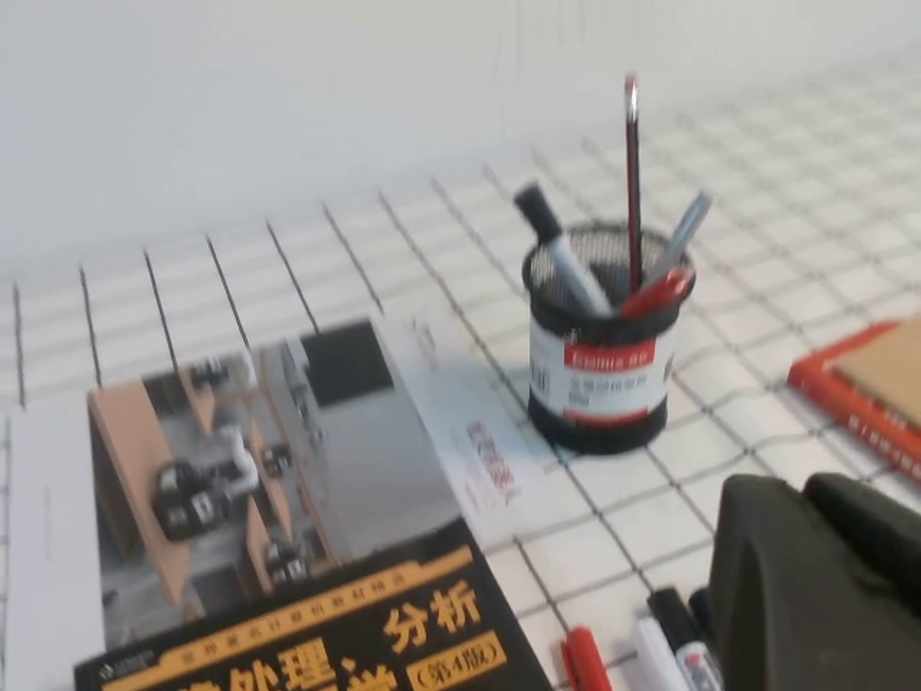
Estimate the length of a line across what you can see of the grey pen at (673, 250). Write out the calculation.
Actual span ≈ 5.3 cm
Opposite edges: (653, 283), (707, 196)
Apparent span = √((707 - 653)² + (283 - 196)²) = 102 px
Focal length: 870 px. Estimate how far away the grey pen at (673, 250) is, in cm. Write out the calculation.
Distance = focal length × actual span / apparent span = 870 × 5.3 / 102 = 45.2 cm
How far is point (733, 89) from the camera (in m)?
0.84
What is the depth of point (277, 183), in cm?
72.8
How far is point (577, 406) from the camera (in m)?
0.49
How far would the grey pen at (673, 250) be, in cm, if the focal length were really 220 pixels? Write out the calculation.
Distance = focal length × actual span / apparent span = 220 × 5.3 / 102 = 11.4 cm
